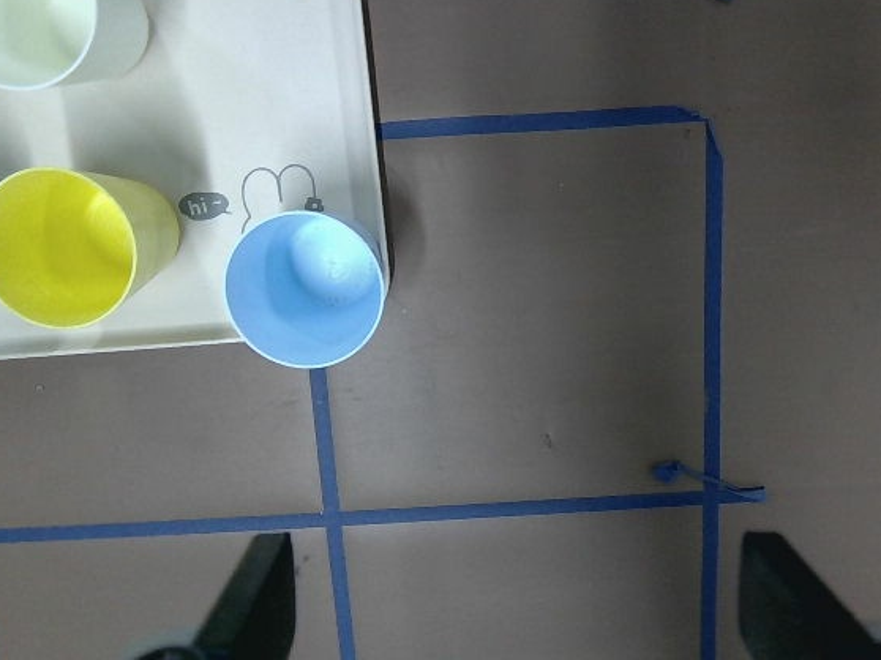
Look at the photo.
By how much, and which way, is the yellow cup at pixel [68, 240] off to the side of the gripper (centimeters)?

left 23.1 centimeters

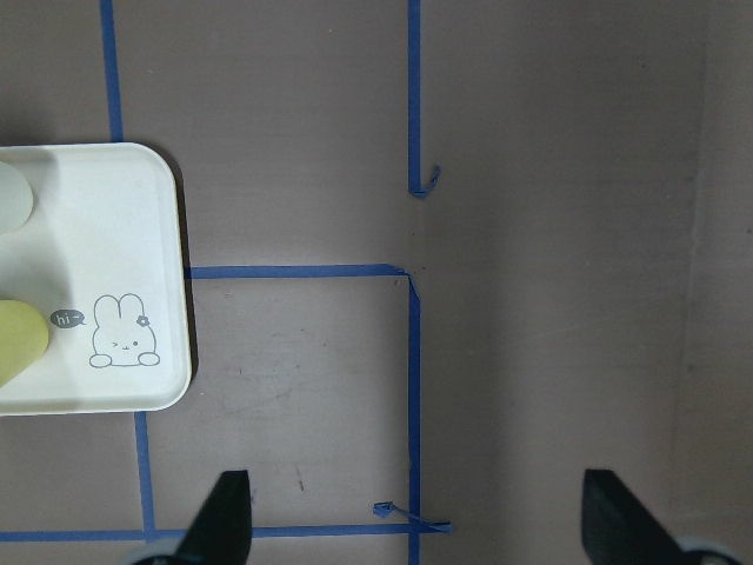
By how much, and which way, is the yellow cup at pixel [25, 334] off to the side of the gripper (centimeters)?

left 29.0 centimeters

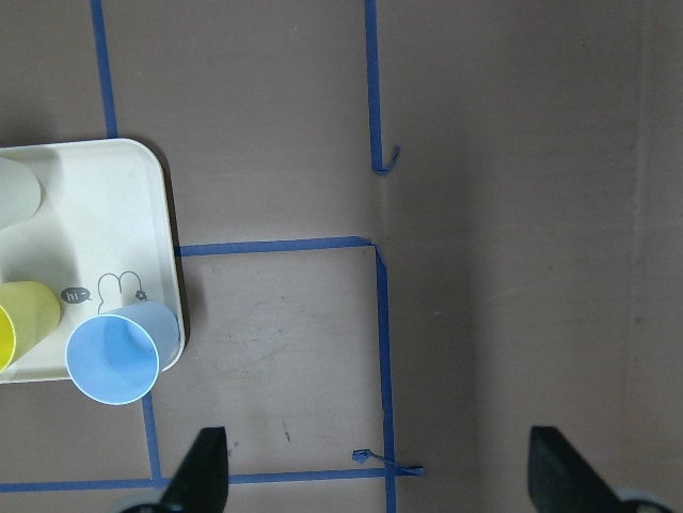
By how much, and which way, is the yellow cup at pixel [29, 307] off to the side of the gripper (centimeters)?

left 28.6 centimeters

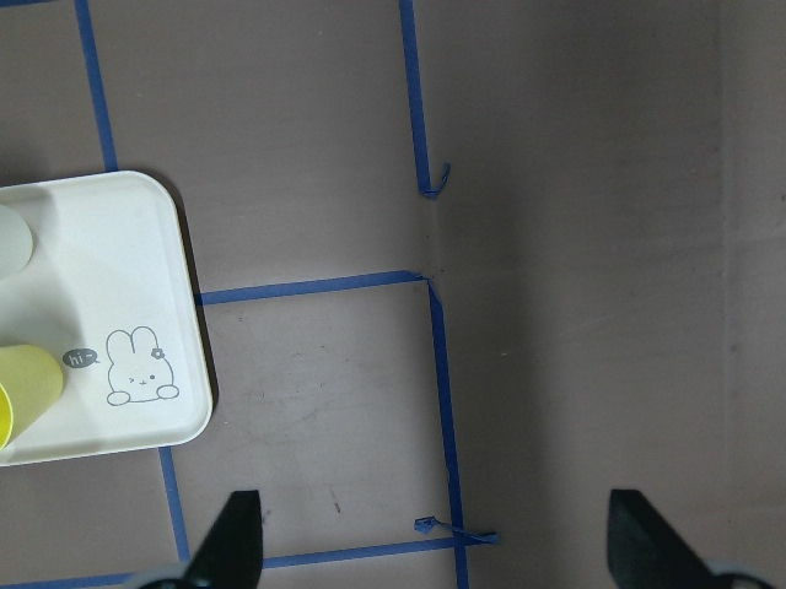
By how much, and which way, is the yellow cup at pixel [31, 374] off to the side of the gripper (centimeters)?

left 28.6 centimeters

